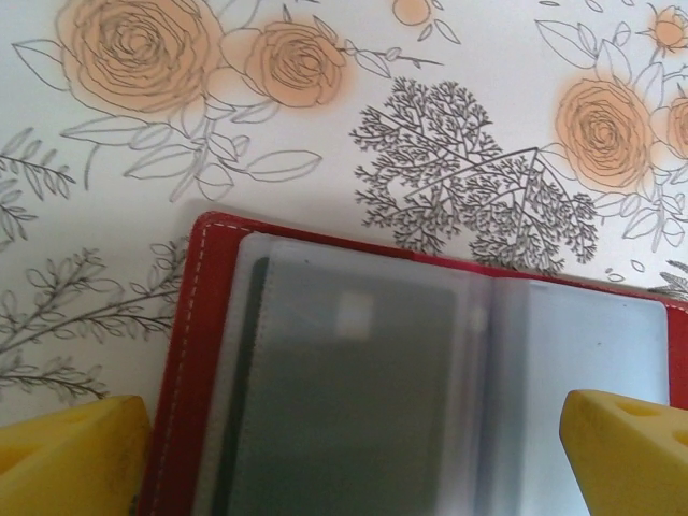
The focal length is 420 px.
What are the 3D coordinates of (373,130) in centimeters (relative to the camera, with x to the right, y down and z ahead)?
(0.8, -3.7, 12.2)

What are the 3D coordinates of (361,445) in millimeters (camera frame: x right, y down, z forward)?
(3, 46, 102)

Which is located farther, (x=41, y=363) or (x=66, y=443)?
(x=41, y=363)

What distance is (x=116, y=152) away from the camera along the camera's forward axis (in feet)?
0.344

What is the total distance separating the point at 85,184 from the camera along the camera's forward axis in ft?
0.336

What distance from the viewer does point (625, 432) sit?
7.3cm

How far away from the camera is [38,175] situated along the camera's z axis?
100 millimetres

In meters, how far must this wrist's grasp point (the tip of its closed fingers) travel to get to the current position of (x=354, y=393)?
0.009

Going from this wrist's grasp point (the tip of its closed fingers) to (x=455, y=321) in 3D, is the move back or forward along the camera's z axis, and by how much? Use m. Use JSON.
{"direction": "forward", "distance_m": 0.024}

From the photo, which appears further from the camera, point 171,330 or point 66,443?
point 171,330

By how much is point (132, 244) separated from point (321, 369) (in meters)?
0.056

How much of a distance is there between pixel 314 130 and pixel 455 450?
97 mm

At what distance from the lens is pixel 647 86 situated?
150mm

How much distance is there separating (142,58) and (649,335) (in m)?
0.168

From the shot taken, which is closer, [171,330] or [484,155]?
[171,330]

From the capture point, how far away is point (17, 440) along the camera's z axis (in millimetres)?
71

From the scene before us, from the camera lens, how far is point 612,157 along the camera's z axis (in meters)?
0.142

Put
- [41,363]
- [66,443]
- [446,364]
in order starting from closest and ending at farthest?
[66,443] < [41,363] < [446,364]

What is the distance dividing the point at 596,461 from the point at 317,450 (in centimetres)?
5.8

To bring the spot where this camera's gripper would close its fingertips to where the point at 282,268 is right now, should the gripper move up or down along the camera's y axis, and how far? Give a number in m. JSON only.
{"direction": "up", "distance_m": 0.032}

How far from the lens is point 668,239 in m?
0.143

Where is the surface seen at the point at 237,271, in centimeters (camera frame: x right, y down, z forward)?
(-2.7, 0.3, 10.1)

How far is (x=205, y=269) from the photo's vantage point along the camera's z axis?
0.334ft

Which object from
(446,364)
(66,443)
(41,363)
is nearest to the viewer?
(66,443)

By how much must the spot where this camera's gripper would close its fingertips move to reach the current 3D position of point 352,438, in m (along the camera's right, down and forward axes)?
(-0.001, 0.009, 0.007)

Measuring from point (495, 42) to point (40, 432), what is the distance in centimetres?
15.8

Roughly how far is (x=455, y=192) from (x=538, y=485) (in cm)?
8.8
